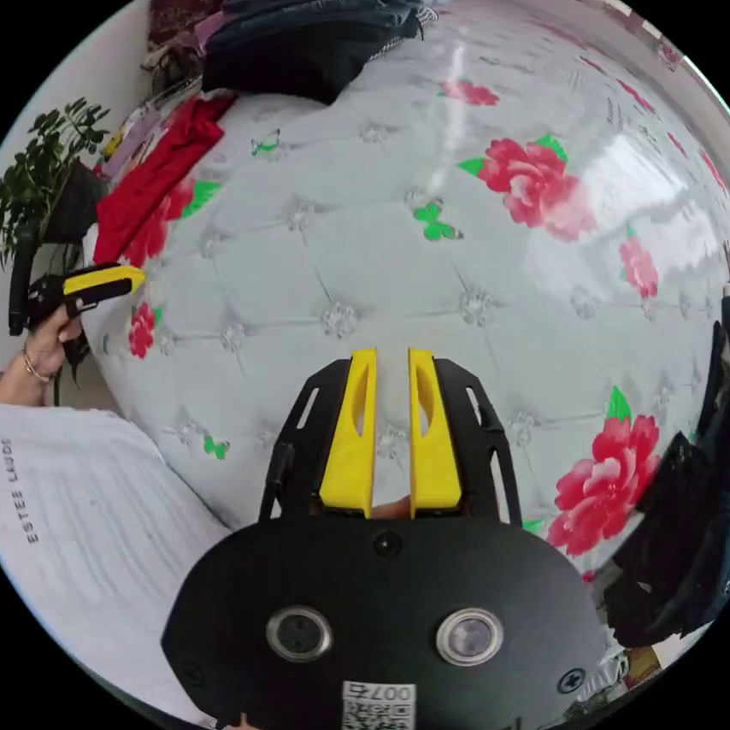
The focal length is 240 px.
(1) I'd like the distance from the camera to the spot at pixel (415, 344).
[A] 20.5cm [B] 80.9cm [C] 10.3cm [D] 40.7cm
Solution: A
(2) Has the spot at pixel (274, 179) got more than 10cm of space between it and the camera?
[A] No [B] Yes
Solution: B
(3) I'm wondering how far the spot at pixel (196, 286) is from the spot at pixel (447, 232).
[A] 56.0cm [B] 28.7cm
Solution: B
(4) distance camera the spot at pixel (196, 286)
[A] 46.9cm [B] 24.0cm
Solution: B
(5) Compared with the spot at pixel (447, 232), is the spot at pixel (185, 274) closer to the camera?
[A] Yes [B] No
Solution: B
